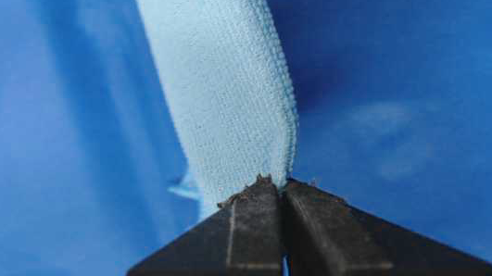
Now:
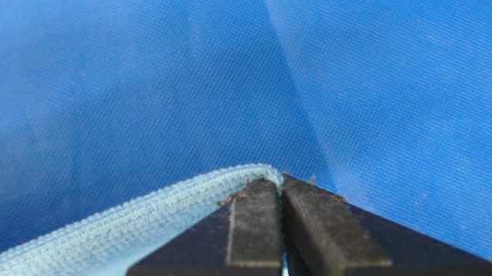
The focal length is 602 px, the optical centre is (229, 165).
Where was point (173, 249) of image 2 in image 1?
on the gripper
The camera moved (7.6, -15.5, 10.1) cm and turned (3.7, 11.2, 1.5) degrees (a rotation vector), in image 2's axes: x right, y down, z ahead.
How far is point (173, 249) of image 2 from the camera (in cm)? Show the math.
In image 1: it moves with the camera, so can't triangulate
Depth ≈ 9.7 cm
